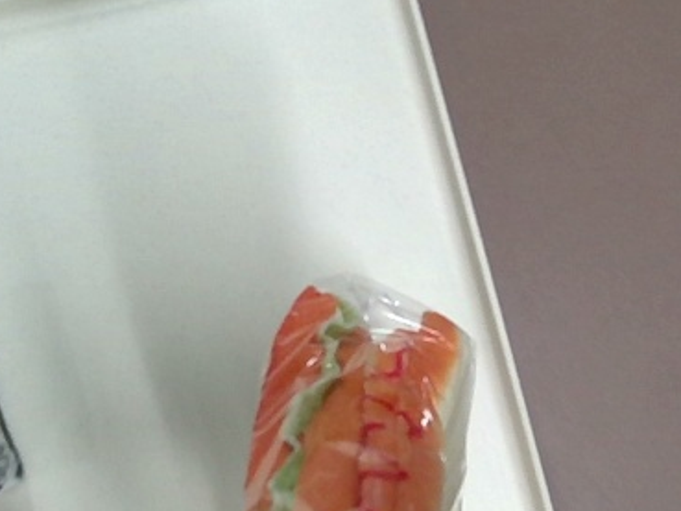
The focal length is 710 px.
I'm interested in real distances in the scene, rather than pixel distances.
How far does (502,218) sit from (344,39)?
103 mm

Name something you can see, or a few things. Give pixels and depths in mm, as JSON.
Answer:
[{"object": "sandwich", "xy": [351, 487], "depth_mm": 118}, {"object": "tray", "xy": [148, 166], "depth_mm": 305}]

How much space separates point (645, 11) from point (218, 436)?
26.3 cm

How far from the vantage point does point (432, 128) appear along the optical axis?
0.307 metres

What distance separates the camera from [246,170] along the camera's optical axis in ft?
1.000

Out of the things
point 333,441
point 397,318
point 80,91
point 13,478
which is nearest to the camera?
point 333,441

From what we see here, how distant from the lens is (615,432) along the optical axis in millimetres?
290

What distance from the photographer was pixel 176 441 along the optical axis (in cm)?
29.0

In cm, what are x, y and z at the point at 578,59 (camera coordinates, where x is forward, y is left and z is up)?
(31.2, -10.6, 8.7)

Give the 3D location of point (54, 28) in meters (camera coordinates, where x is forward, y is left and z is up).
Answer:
(0.314, 0.120, 0.095)

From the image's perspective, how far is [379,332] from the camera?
0.150m

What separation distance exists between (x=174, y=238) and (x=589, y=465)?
198 mm

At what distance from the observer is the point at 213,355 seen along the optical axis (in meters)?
0.294

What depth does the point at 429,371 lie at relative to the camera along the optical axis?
0.143 m

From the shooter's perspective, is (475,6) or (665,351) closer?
(665,351)

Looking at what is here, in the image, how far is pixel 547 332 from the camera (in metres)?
0.295

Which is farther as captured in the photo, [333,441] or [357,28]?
[357,28]

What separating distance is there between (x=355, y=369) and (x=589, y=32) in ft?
0.782
